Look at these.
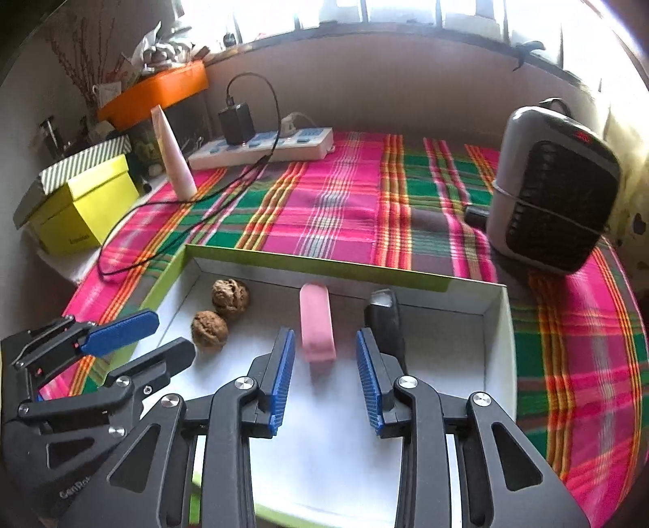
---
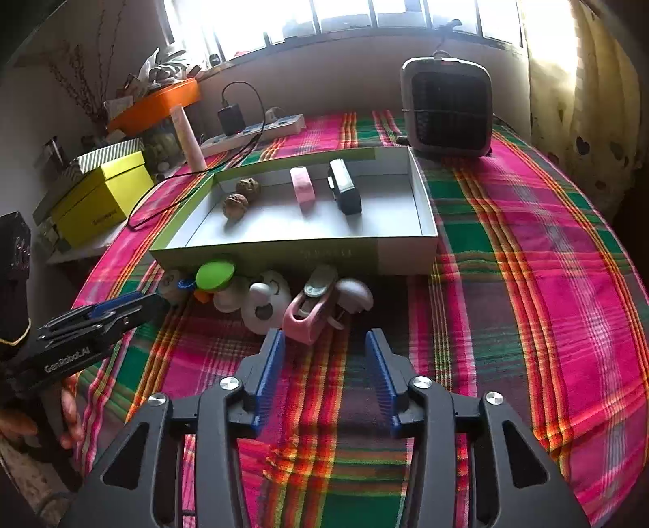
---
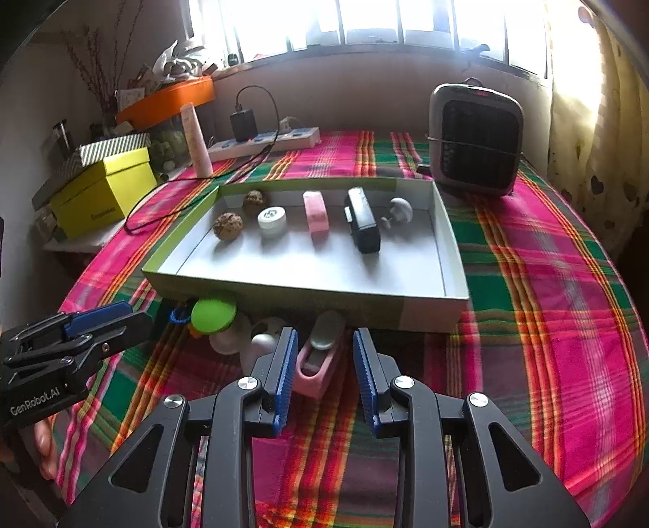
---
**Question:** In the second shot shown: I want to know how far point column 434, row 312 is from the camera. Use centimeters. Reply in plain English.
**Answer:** Roughly 15 cm.

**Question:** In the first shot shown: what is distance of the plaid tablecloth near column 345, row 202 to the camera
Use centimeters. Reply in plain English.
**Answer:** I'd say 25 cm.

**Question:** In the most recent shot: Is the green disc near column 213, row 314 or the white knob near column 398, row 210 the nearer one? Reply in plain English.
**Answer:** That's the green disc.

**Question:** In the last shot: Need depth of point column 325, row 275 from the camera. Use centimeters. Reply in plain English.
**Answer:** 19 cm or so.

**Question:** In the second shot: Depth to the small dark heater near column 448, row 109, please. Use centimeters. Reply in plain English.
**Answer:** The small dark heater near column 448, row 109 sits about 22 cm away.

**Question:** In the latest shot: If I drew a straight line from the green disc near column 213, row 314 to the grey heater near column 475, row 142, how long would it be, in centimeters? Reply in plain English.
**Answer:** Roughly 30 cm in a straight line.

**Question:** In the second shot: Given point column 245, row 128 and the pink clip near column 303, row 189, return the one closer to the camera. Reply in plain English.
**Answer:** Going with the pink clip near column 303, row 189.

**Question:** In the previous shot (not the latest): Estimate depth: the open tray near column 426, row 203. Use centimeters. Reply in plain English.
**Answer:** Estimated at 17 cm.

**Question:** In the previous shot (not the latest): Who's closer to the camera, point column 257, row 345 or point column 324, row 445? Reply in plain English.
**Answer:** Point column 324, row 445 is closer.

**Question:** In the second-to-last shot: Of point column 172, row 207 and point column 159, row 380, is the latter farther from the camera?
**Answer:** No

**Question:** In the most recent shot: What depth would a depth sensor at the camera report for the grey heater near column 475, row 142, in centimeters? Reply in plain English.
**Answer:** Looks like 21 cm.

